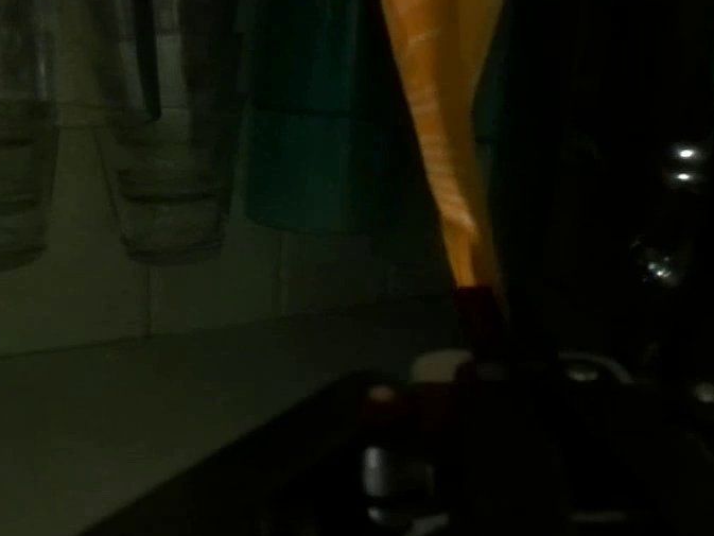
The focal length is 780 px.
Operator: Give the depth of the surface at column 3, row 259 relative to the camera. Report lengths in metres.
Robot: 0.351 m
Operator: How long would a straight line from the surface at column 176, row 318 to the surface at column 3, row 259 be? Report lengths in metres.
Robot: 0.122 m
Operator: How far does the surface at column 169, row 330 lie from the point of view of this shot? Report lengths in metres.
Robot: 0.454 m
Operator: Work out how much farther the surface at column 115, row 317 lies from the camera than the surface at column 5, row 521 does. Report lengths in metres.
Robot: 0.143 m
